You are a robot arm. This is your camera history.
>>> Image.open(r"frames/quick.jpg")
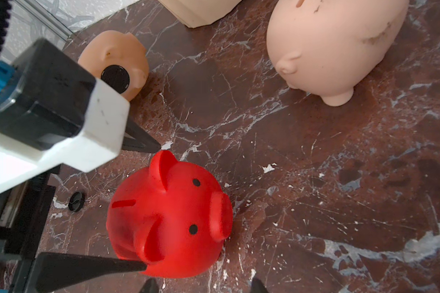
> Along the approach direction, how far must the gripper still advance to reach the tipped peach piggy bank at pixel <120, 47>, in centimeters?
34.5 cm.
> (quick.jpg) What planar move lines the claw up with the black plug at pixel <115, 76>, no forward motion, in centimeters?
Left by 14.0 cm, up by 1.2 cm.
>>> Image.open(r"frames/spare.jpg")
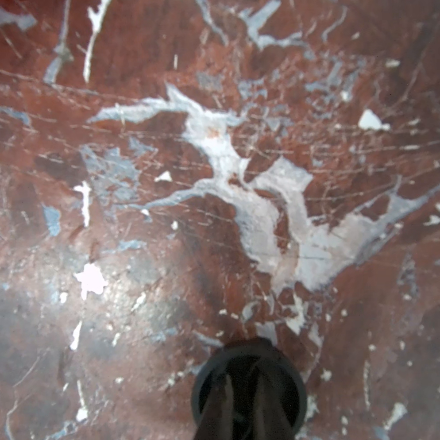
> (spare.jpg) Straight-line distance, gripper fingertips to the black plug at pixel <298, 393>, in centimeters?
1.8 cm.
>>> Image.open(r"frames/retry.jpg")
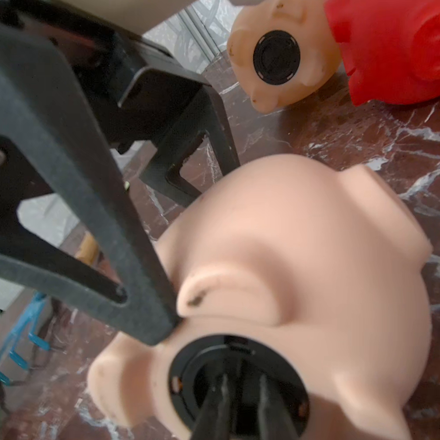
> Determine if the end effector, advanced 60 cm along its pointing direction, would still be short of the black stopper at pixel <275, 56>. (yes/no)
No.
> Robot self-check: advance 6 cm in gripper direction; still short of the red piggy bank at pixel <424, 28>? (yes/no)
Yes.
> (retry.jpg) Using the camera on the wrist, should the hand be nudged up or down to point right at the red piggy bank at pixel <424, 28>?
Up.
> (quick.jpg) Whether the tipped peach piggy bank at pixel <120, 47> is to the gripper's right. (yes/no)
No.
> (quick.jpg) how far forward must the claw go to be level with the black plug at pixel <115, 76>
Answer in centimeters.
33.3 cm.
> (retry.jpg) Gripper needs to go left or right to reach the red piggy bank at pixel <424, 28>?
Right.
